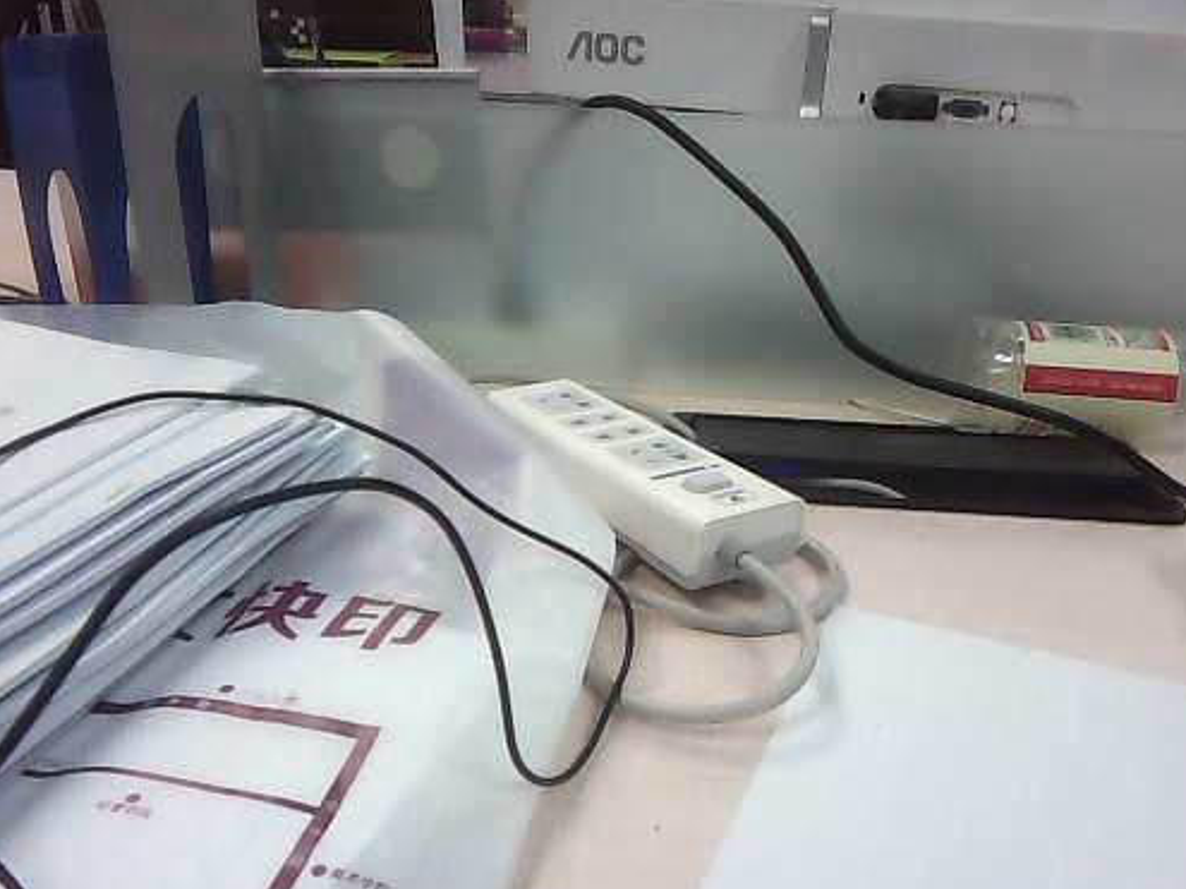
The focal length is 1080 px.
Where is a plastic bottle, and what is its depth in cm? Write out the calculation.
Location: (1153, 386)
Edges: (1144, 442), (1150, 327)
Apparent span = sqrt((1150 - 1144)**2 + (442 - 327)**2) = 115 px
Real span ~ 6.3 cm
Depth = focal length * real span / apparent span = 1080 * 6.3 / 115 = 59.2 cm
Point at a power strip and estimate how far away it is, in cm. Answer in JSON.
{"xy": [691, 509], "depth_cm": 44.2}
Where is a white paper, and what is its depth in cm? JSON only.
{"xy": [1026, 878], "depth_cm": 32.7}
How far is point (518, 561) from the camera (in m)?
0.407
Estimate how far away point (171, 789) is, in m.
0.306
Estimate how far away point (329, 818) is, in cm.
30.1
